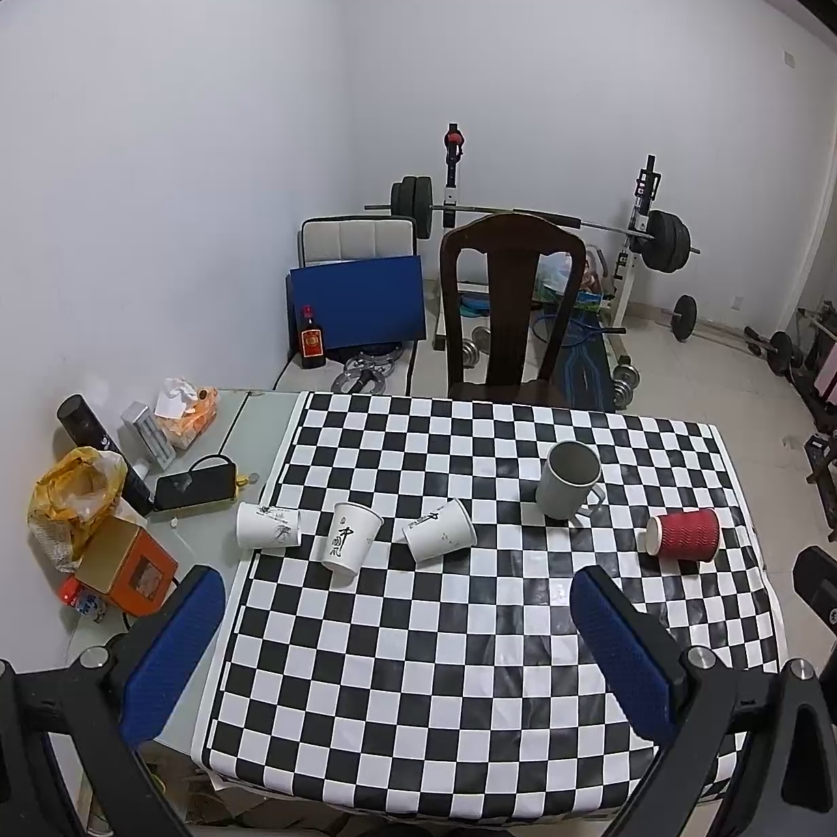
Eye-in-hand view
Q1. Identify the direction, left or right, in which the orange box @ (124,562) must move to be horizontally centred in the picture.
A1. Right

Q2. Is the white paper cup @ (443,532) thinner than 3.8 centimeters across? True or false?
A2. False

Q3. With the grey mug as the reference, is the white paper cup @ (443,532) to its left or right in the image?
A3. Left

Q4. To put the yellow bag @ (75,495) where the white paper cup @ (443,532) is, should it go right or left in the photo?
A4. Right

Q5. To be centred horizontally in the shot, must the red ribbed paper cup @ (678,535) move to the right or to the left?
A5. Left

